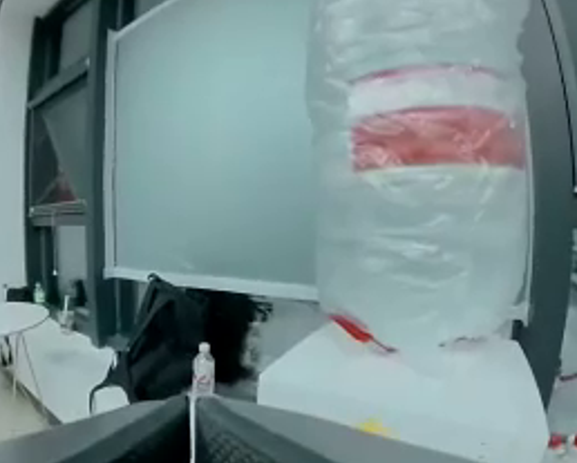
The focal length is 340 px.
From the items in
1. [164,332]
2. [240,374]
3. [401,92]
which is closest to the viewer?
[401,92]

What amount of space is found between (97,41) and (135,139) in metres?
0.686

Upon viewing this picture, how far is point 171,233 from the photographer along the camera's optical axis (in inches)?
57.96

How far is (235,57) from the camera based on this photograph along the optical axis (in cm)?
127.1

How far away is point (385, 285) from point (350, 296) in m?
0.055

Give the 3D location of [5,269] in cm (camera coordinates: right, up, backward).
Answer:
(-205.0, -30.0, -191.1)

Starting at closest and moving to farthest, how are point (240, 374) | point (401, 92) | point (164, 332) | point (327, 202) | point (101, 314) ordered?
1. point (401, 92)
2. point (327, 202)
3. point (164, 332)
4. point (240, 374)
5. point (101, 314)

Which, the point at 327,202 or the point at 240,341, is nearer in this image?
the point at 327,202

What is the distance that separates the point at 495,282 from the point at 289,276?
93.2 centimetres

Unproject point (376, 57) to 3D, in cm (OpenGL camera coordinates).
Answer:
(10.5, 19.0, -36.1)

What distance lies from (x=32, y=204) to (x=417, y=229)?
8.661ft

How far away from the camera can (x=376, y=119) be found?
37.3cm

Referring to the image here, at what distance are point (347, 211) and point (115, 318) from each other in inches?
68.80

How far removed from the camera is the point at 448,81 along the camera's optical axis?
343mm

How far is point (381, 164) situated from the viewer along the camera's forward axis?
14.97 inches

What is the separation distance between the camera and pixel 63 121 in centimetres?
184.1

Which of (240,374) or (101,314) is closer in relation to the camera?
(240,374)

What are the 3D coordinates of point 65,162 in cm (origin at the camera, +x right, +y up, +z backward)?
(-141.5, 46.1, -183.9)

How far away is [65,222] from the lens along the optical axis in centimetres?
179.2

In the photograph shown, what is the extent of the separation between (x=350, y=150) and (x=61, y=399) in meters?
1.726

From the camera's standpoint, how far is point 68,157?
1.821 metres

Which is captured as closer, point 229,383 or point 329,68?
point 329,68

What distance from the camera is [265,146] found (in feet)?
4.102
